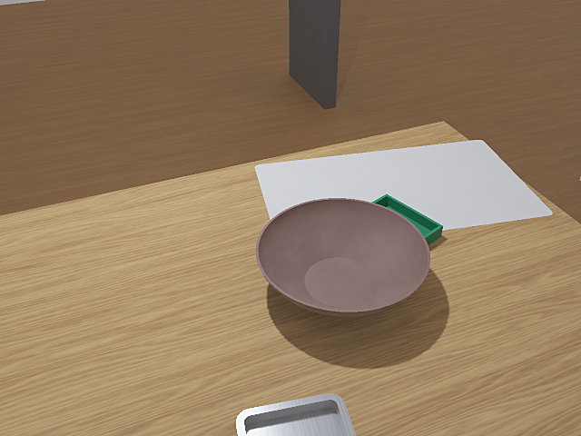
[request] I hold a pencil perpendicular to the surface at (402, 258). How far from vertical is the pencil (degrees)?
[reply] 42
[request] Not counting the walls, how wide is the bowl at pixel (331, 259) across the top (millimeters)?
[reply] 202
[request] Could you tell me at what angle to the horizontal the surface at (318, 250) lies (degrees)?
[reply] 34
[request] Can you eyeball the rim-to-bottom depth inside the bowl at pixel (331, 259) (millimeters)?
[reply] 55
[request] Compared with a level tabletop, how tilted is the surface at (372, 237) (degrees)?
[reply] 40
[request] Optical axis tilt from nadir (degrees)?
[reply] 53
